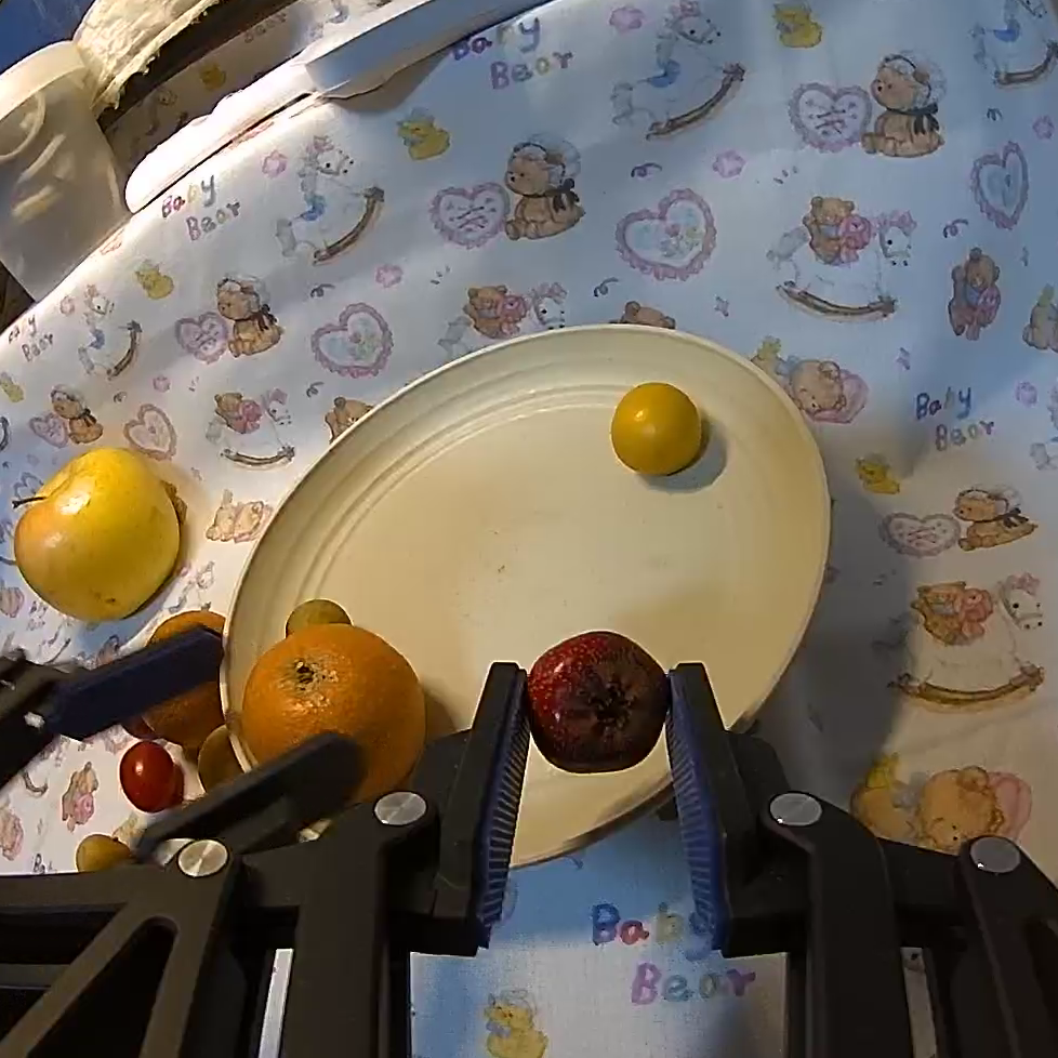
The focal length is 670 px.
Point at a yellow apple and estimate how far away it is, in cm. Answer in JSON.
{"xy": [97, 534], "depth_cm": 23.7}
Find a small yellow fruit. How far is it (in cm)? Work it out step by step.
Position in the image: (655, 428)
Edge pixels: (616, 405), (699, 456)
Span in the image = sqrt((699 - 616)**2 + (456 - 405)**2) = 97 px
Real span ~ 3.1 cm
Distance from the camera = focal length * real span / span in the image = 670 * 3.1 / 97 = 21.4 cm
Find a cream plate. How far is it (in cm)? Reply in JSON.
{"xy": [512, 540], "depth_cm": 21.5}
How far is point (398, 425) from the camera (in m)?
0.256
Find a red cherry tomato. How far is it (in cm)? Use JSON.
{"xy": [149, 775], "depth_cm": 18.1}
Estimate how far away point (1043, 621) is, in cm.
15.2
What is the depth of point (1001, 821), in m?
0.124
